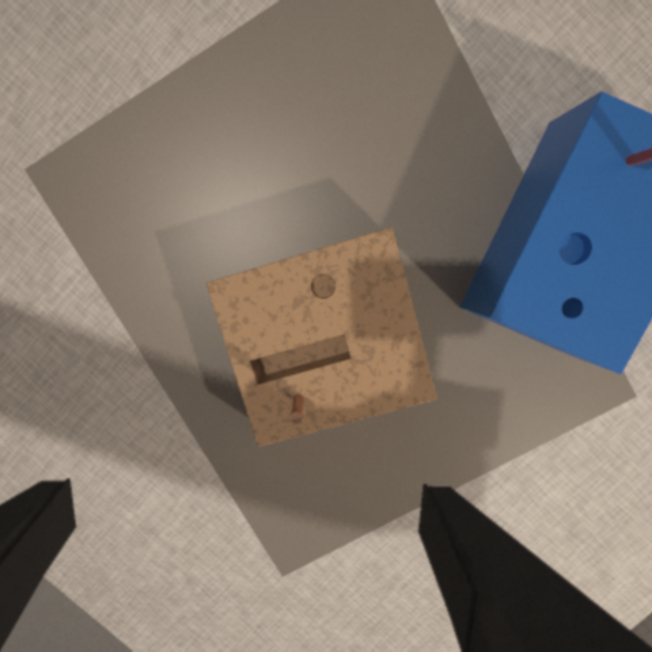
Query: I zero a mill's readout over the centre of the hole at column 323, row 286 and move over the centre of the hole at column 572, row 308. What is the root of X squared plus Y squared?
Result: 12.8 cm
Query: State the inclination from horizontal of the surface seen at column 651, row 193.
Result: 0°
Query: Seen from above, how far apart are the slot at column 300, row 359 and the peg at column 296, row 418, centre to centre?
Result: 2.3 cm
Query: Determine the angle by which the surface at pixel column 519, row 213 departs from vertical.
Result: 0°
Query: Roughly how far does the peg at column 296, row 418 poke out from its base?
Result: 3.3 cm
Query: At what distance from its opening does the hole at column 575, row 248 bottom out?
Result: 0.7 cm
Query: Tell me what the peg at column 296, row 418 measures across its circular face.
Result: 0.6 cm
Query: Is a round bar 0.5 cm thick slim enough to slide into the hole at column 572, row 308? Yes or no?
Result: Yes
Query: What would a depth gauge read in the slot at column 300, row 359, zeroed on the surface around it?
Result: 2.2 cm
